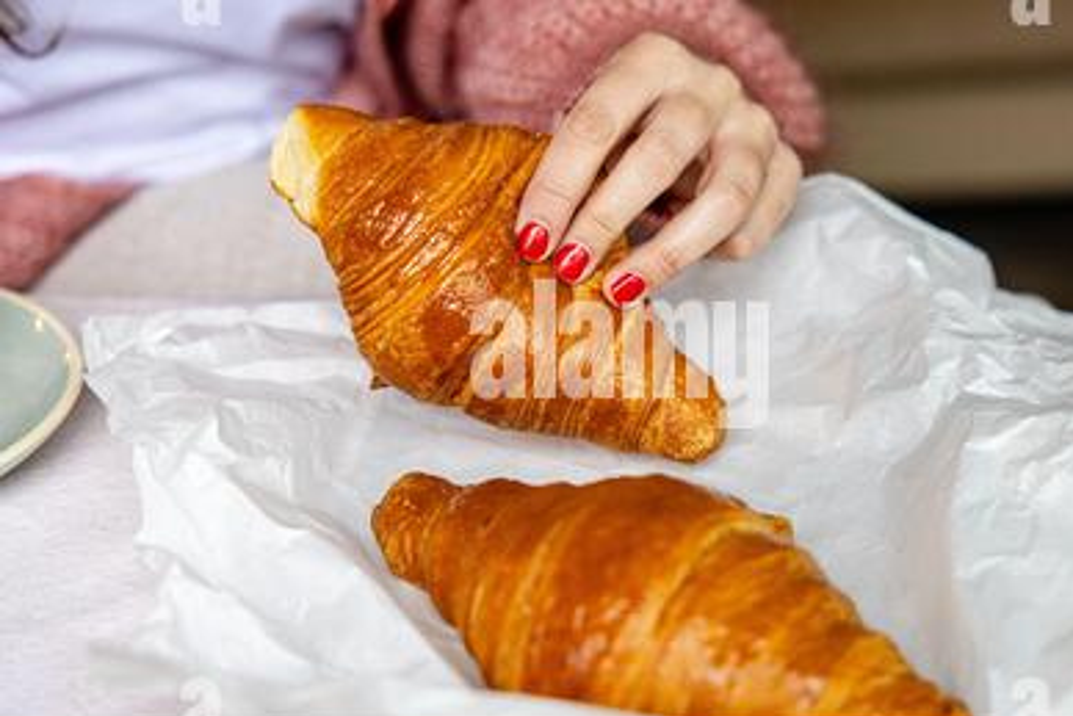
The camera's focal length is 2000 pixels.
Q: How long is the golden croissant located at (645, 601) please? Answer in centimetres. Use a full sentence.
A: Physically, the golden croissant located at (645, 601) is about 16.0 centimetres in length.
